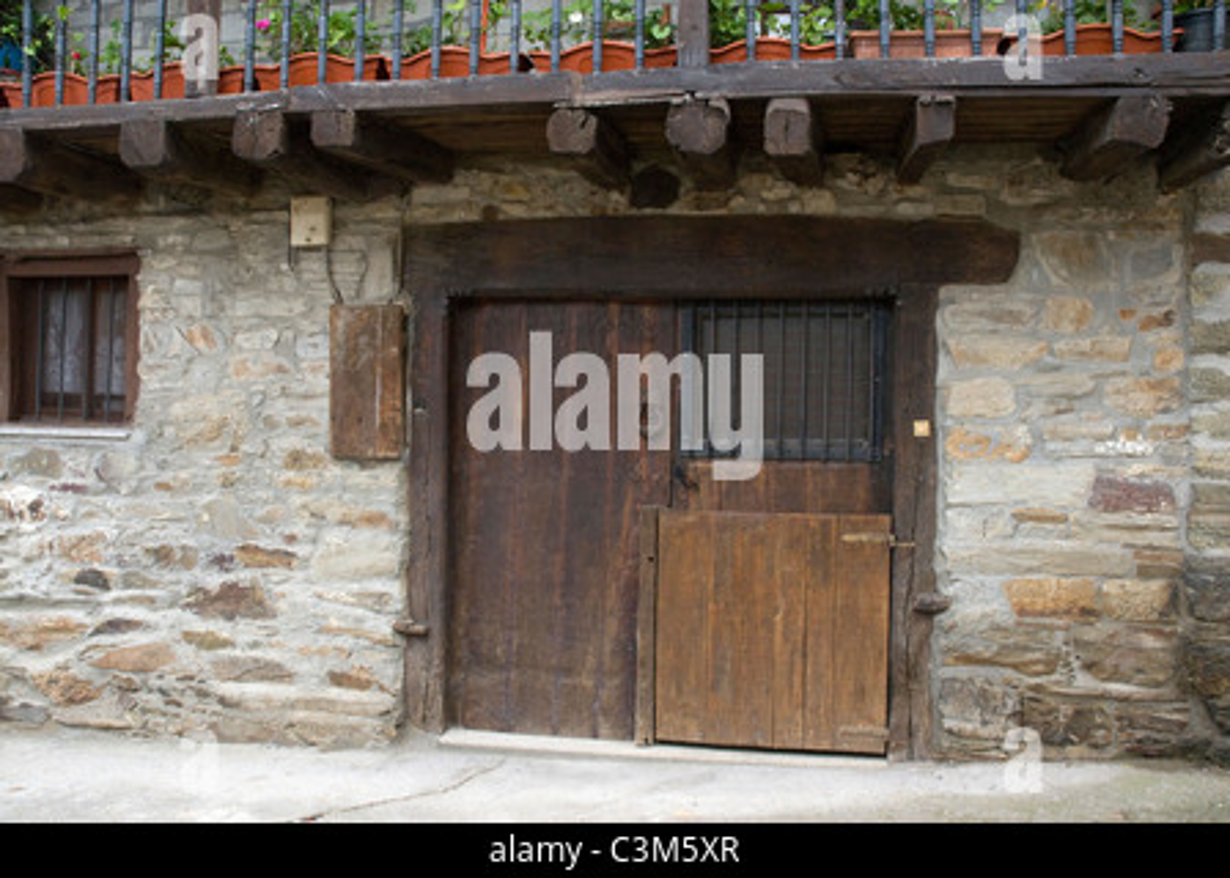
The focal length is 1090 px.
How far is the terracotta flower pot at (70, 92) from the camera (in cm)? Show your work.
Endpoints: (31, 89), (120, 89)
Real size ≈ 36.1 cm
Apparent size = 120 − 31 = 89 px
Depth = focal length × real size / apparent size = 1090 × 36.1 / 89 = 442.1 cm
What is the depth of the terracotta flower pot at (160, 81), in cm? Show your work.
Endpoints: (129, 83), (184, 79)
Real size ≈ 22.2 cm
Apparent size = √((184 − 129)² + (83 − 79)²) = 55 px
Depth = focal length × real size / apparent size = 1090 × 22.2 / 55 = 440.0 cm
